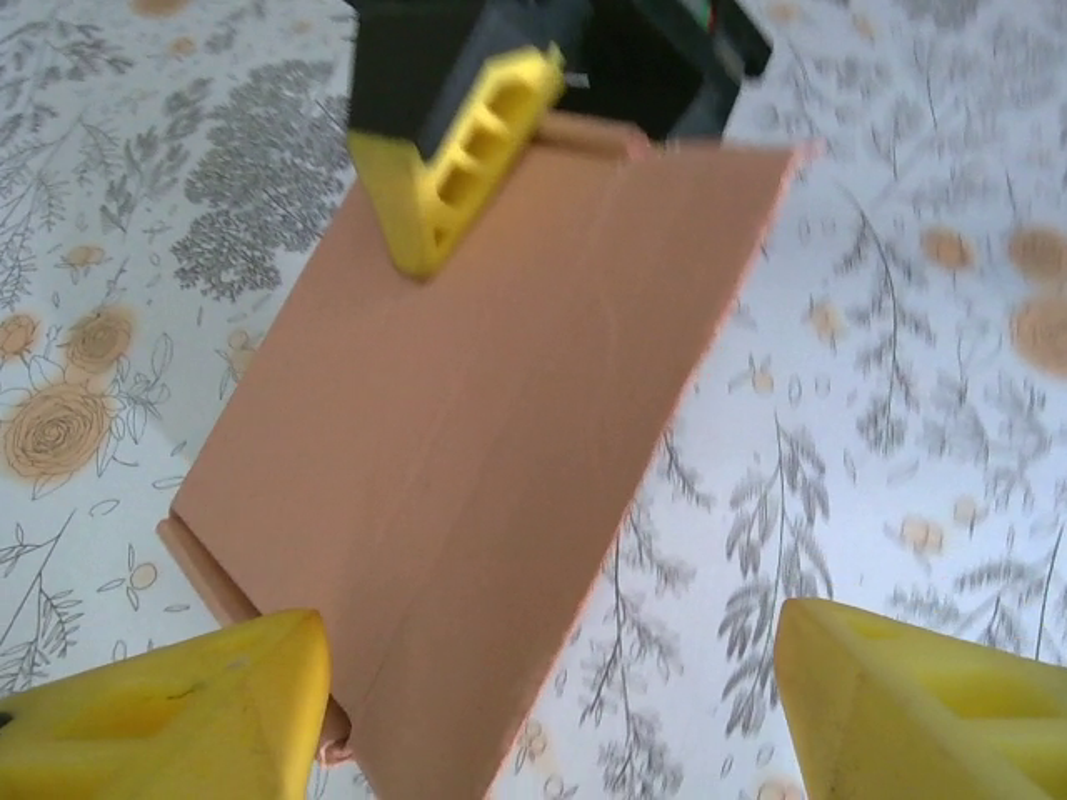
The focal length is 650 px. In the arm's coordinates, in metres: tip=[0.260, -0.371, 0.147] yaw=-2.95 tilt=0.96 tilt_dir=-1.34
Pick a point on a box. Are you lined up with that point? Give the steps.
Box: at (484, 450)
Where the gripper would land if it went straight down: (560, 662)
Offset right in the image ~ -0.015 m
Offset up in the image ~ 0.043 m
Image right, in the arm's axes = (cos(yaw), sin(yaw)) = (cos(-2.95), sin(-2.95)) = (-0.982, -0.190)
Image up, in the arm's axes = (-sin(yaw), cos(yaw)) = (0.190, -0.982)
Move = offset right * image right + offset up * image up = -0.015 * (-0.982, -0.190) + 0.043 * (0.190, -0.982) = (0.023, -0.039) m
Goal = tip + move = (0.260, -0.371) + (0.023, -0.039) = (0.283, -0.410) m
Distance to move = sqrt(0.023**2 + (-0.039)**2) = 0.045 m
Lined up (within 0.02 m)? 0.045 >= 0.02, so no
